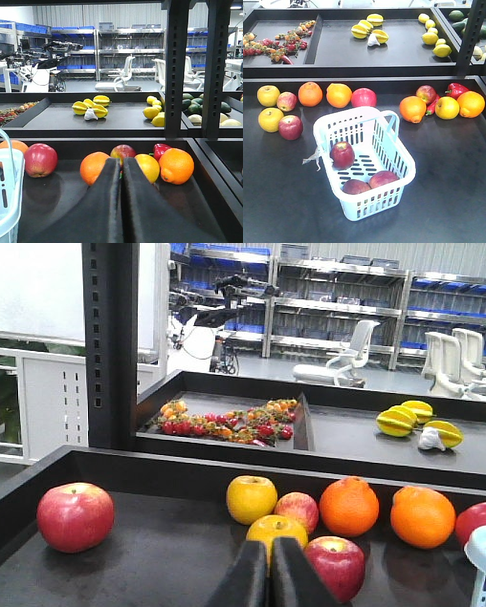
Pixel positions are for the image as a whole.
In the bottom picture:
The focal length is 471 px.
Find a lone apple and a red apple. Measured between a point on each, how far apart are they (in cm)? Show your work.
Lone apple: pixel (75, 516), depth ≈ 59.8 cm
Red apple: pixel (335, 567), depth ≈ 56.8 cm
Offset across the image ≈ 32.9 cm
Depth offset = 59.8 - 56.8 = 3.0 cm
Distance = sqrt(offset across the image^2 + depth offset^2) = sqrt(32.9^2 + 3.0^2) = 33.0 cm
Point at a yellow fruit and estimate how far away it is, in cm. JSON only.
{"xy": [273, 528], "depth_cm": 62.1}
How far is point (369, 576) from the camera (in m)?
0.66
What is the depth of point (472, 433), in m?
1.43
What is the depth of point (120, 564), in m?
0.62
